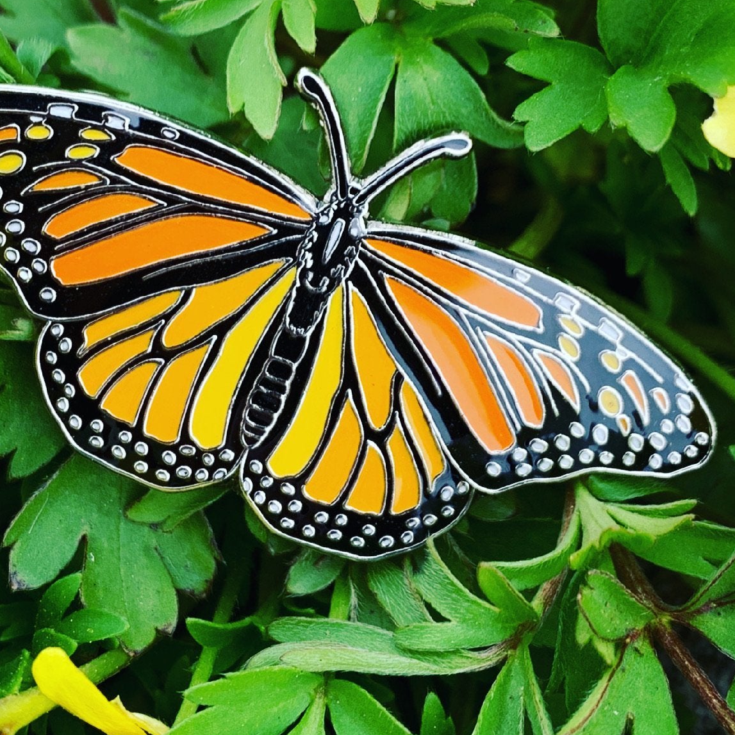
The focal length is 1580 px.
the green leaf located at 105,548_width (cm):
1.2
